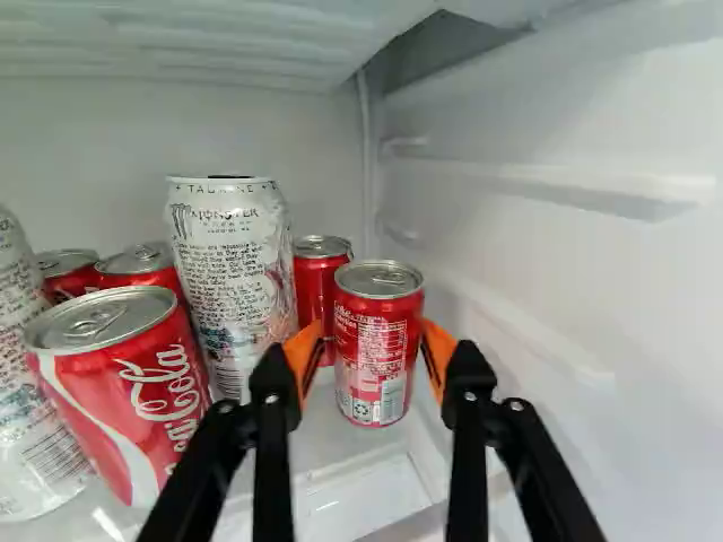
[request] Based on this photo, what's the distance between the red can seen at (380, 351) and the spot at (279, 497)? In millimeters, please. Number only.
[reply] 84
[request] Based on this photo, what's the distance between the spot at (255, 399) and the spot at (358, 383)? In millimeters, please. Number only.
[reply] 64
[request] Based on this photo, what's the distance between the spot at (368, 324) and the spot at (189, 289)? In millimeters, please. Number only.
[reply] 93
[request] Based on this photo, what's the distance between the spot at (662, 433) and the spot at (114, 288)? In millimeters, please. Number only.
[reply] 260
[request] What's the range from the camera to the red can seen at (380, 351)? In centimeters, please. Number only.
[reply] 15.7
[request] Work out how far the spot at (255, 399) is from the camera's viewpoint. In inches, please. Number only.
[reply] 4.8
